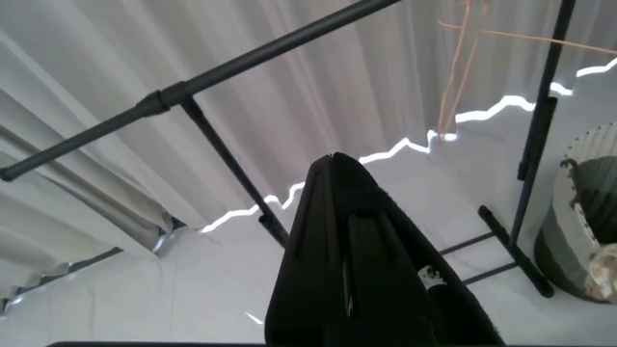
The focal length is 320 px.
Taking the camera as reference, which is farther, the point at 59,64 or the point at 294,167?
the point at 294,167

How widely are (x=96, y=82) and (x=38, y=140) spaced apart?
0.375m

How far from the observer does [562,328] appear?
1043mm

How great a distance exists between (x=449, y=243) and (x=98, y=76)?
60.97 inches

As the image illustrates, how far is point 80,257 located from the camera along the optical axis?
1.863 meters

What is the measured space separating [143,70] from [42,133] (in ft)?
1.661

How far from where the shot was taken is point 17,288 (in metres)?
1.903

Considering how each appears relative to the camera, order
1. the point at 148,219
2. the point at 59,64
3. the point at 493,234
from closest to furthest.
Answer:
1. the point at 59,64
2. the point at 493,234
3. the point at 148,219

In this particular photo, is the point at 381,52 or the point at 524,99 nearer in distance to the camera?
the point at 381,52

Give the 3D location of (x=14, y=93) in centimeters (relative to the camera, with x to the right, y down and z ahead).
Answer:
(-105.7, -29.7, 111.5)

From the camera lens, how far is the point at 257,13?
43.53 inches

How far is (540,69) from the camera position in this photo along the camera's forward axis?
1.505 m

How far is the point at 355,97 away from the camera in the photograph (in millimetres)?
1430

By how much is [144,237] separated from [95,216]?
291mm

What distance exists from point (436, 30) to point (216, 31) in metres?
0.862

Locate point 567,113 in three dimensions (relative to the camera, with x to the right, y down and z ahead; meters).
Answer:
(1.284, -0.311, 1.532)

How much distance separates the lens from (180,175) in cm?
157.9

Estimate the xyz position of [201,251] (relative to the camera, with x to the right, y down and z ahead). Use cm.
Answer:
(-58.2, 41.6, 172.8)

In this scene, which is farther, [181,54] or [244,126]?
[244,126]

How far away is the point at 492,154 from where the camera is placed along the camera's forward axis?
153.2 cm

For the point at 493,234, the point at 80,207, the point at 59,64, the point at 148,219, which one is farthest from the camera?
the point at 148,219

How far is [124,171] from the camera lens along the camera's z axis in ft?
4.852

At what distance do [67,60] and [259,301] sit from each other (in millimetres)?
1226
